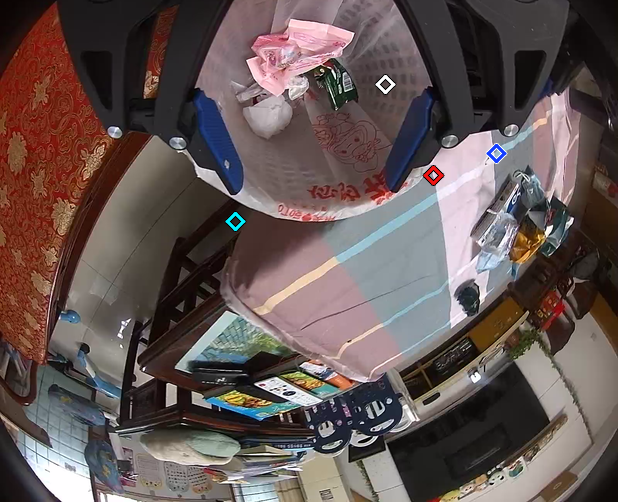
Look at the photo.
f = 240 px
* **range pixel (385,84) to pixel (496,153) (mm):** 196
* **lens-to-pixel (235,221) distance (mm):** 714
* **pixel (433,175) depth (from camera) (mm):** 256
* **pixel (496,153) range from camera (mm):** 257
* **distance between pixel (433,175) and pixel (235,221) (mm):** 600
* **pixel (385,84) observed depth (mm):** 256
